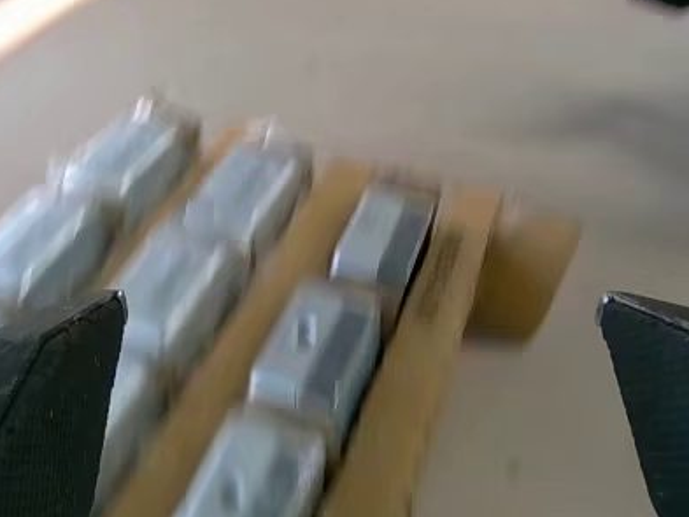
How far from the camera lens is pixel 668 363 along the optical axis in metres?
0.085

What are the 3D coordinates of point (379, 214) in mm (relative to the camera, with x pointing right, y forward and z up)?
(10, 201, 13)

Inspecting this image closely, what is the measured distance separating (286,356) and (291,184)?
7.0 centimetres

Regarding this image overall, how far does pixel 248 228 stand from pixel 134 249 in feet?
0.111

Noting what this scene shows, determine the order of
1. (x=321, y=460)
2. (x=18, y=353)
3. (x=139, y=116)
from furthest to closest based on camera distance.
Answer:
(x=139, y=116), (x=321, y=460), (x=18, y=353)

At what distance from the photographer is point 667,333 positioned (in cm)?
8.6

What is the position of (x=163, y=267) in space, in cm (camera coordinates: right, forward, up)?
(-4.8, 18.1, -0.2)

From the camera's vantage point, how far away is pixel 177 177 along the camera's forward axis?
0.220 meters

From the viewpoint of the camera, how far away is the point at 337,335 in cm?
16.5

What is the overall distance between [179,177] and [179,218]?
0.028 meters

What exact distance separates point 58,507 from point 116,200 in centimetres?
13.9

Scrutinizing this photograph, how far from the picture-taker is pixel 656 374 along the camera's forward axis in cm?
8.9

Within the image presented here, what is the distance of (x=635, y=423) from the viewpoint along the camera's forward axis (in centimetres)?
9.3

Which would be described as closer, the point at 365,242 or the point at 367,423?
the point at 367,423

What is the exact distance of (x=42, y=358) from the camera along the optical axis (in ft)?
0.231

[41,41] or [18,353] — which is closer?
[18,353]

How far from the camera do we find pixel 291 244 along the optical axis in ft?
0.642

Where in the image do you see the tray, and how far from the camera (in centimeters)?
[409, 428], 15.7 centimeters
